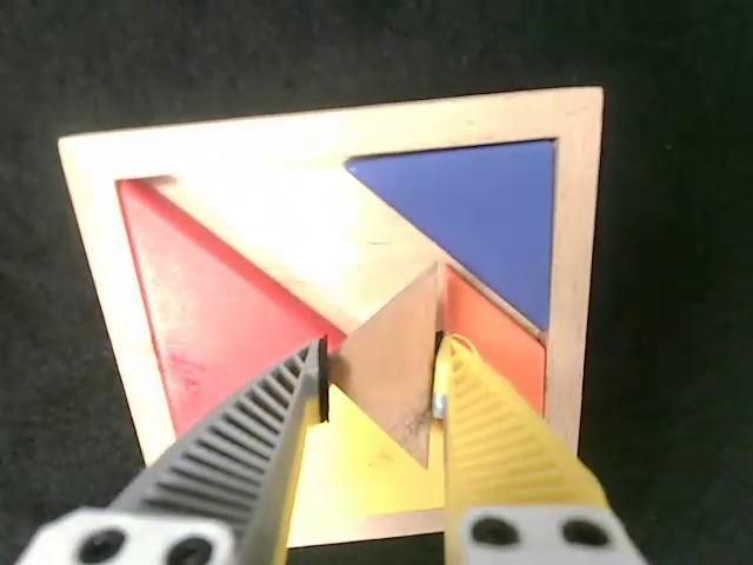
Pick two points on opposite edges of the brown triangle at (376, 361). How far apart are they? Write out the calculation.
True size: about 2.3 cm
Opposite edges: (332, 358), (432, 365)
Size in pixels = sqrt((432 - 332)^2 + (365 - 358)^2) = 100 px
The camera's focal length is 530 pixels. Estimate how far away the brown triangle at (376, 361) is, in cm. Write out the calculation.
Distance from the camera = focal length * true size / size in pixels = 530 * 2.3 / 100 = 12.2 cm
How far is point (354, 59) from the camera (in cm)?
11.9
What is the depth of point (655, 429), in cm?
15.4
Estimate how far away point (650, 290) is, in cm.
14.0
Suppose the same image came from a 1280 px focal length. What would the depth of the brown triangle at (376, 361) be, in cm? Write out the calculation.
Distance from the camera = focal length * true size / size in pixels = 1280 * 2.3 / 100 = 29.4 cm
